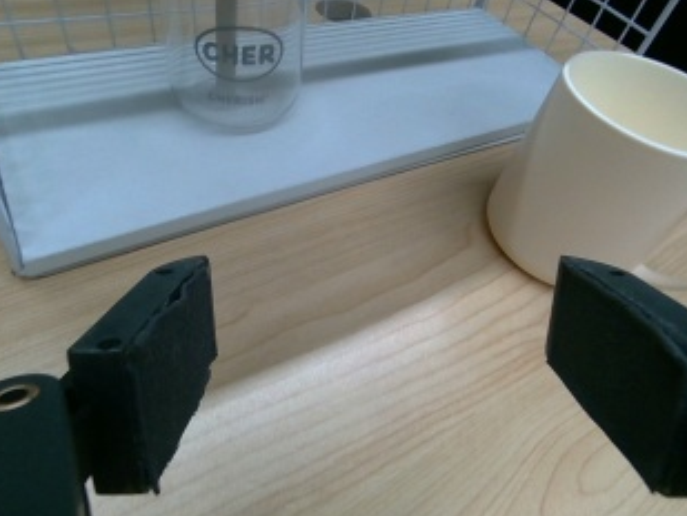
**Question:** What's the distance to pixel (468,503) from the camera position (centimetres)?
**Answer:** approx. 17.6 cm

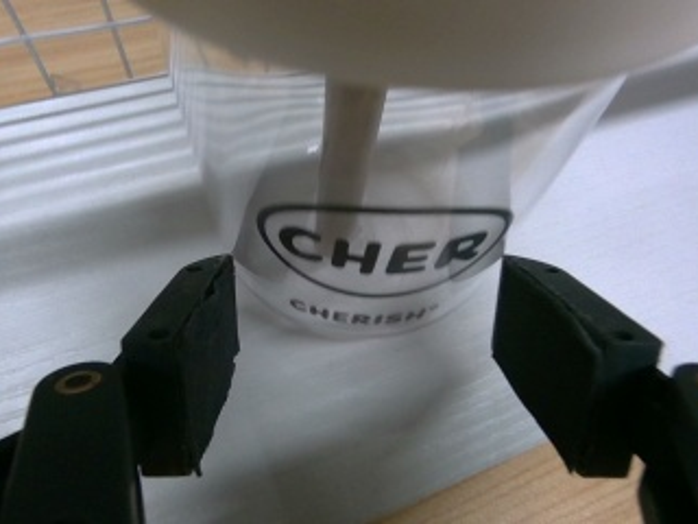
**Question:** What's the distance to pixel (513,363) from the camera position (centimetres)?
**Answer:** approx. 9.0 cm

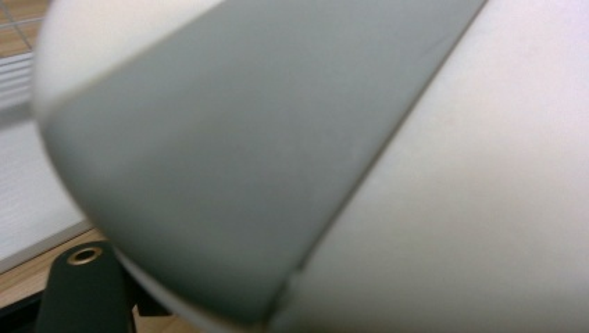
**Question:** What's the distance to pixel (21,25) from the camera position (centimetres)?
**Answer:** approx. 25.0 cm

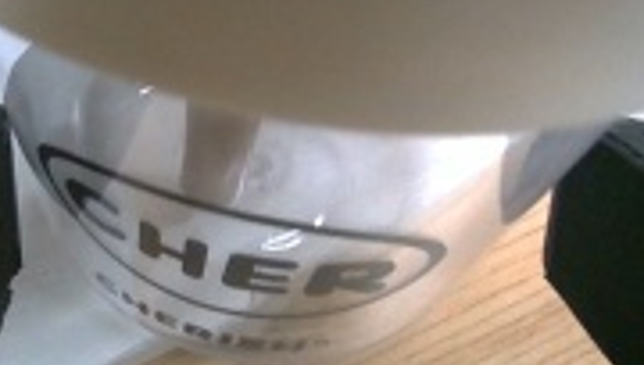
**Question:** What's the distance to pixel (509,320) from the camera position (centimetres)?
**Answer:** approx. 14.9 cm

